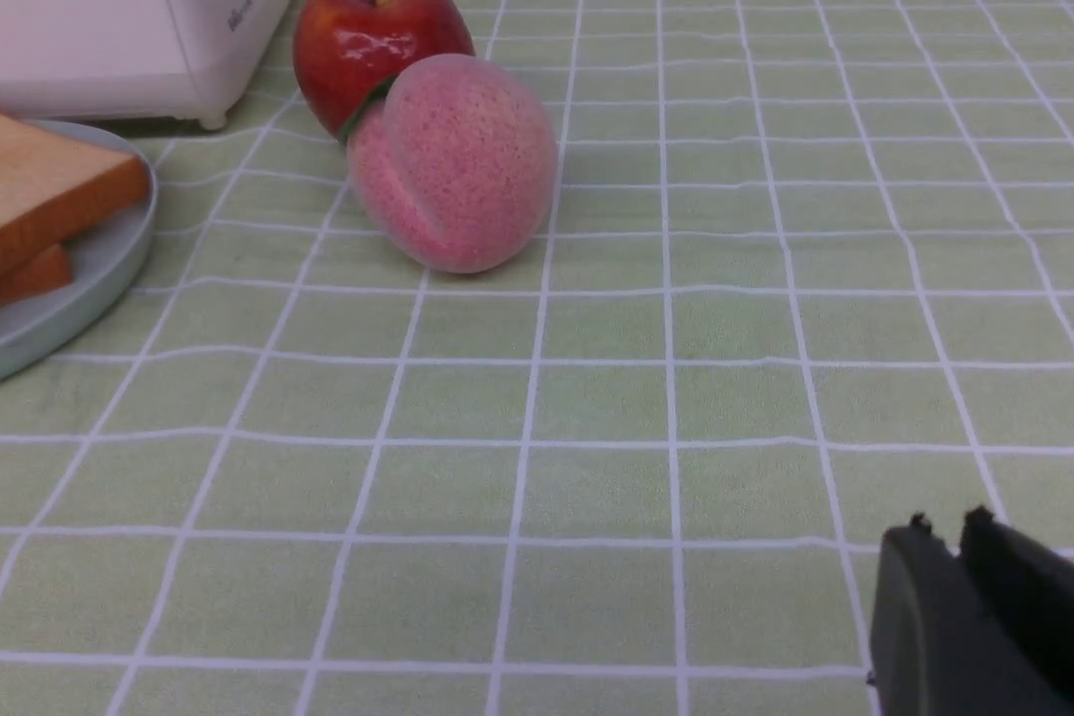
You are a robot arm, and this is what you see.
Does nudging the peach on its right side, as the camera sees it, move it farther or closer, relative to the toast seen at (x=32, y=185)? Closer
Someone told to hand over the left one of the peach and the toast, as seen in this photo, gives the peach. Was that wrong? Yes
